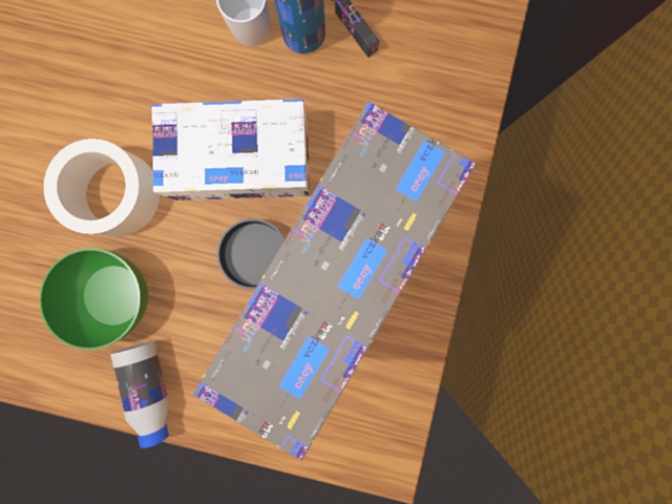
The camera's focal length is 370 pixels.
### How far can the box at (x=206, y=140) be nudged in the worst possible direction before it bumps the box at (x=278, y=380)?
4 centimeters

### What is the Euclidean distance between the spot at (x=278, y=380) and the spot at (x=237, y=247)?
27 centimeters

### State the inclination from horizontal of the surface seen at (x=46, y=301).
85°

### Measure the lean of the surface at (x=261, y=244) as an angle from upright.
90°

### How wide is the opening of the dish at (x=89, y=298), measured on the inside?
11 centimeters

